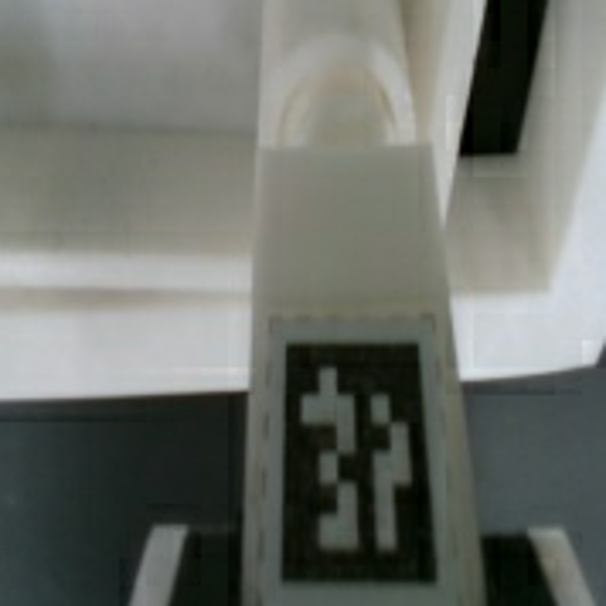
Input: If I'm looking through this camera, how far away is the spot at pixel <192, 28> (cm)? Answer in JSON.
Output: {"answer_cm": 13.0}
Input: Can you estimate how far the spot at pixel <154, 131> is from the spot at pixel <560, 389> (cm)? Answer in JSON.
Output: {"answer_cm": 15.4}
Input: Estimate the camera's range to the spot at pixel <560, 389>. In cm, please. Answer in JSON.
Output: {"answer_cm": 20.1}
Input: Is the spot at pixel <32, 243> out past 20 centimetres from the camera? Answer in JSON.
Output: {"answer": false}
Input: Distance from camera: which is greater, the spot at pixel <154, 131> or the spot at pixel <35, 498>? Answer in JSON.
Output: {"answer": "spot at pixel <35, 498>"}
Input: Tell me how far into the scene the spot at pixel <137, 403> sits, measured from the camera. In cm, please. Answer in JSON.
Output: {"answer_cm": 20.3}
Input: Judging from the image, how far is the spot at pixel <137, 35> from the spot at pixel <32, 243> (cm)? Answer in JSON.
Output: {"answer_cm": 3.7}
